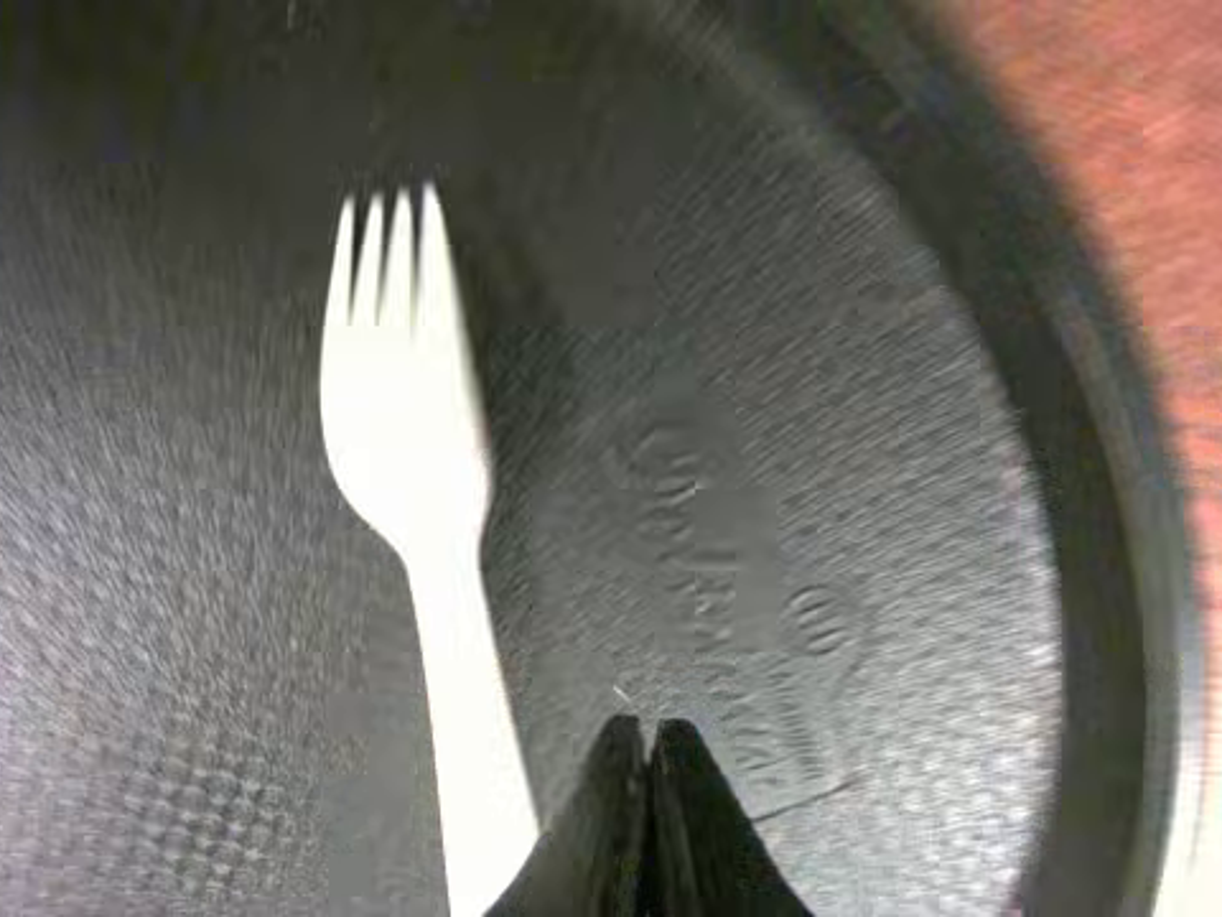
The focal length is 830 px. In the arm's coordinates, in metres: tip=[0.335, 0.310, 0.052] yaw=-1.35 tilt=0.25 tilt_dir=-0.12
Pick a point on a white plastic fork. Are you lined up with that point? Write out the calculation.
White plastic fork: at (403, 421)
Going straight down, the gripper lands at: (622, 597)
Error right in the image ≈ -0.036 m
Error up in the image ≈ 0.032 m
Image right, in the arm's axes = (cos(yaw), sin(yaw)) = (cos(-1.35), sin(-1.35)) = (0.219, -0.976)
Image up, in the arm's axes = (-sin(yaw), cos(yaw)) = (0.976, 0.219)
Move = error right × image right + error up × image up = -0.036 × (0.219, -0.976) + 0.032 × (0.976, 0.219) = (0.023, 0.042) m
Goal = tip + move = (0.335, 0.310) + (0.023, 0.042) = (0.358, 0.352) m
Length of the move = √(0.023² + 0.042²) = 0.048 m
Lined up (within 0.02 m)? 0.048 ≥ 0.02, so no
